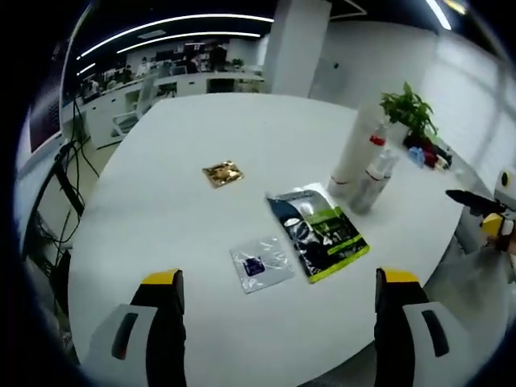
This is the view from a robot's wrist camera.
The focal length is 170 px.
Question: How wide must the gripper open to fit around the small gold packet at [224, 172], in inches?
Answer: 2.4

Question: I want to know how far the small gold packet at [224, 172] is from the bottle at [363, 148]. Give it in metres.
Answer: 0.253

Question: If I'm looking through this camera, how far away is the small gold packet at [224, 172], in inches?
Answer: 12.2

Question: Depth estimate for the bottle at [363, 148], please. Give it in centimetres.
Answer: 25.0

